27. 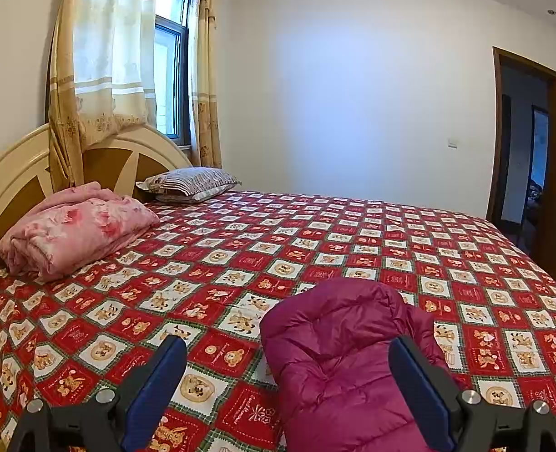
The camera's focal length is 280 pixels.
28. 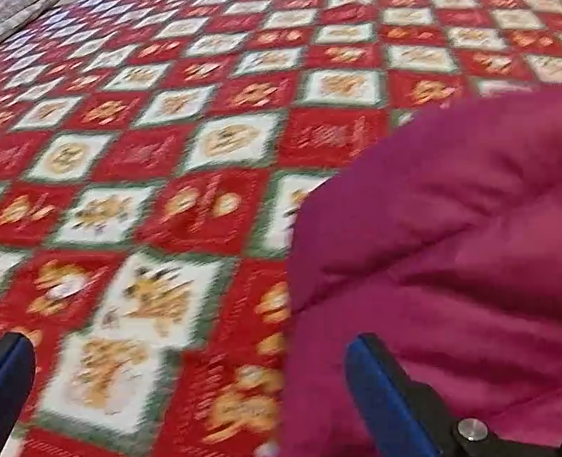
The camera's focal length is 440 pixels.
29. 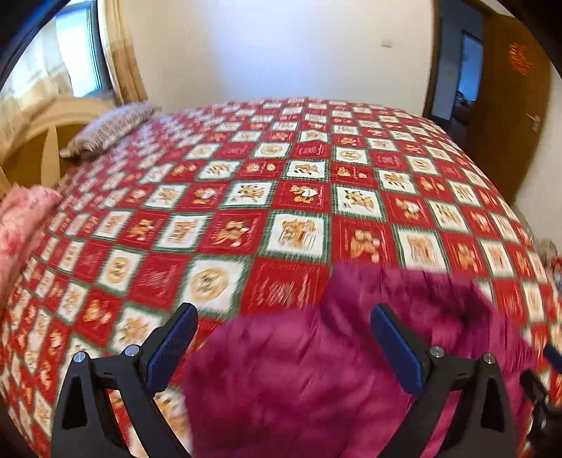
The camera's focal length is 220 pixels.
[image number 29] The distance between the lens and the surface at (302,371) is 0.5 ft.
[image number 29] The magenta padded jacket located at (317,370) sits 0.6 ft from the camera.
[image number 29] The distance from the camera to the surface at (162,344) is 0.2 ft.
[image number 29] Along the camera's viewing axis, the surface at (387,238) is 1.0 ft out.
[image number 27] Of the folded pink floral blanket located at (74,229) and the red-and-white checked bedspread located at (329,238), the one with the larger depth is the red-and-white checked bedspread.
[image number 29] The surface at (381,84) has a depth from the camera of 4.4 ft.
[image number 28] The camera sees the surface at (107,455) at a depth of 0.7 ft.
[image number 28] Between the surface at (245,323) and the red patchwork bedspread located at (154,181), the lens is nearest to the surface at (245,323).
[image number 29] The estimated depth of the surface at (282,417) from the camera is 0.5 ft.
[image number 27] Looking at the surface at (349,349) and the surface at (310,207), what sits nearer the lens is the surface at (349,349).
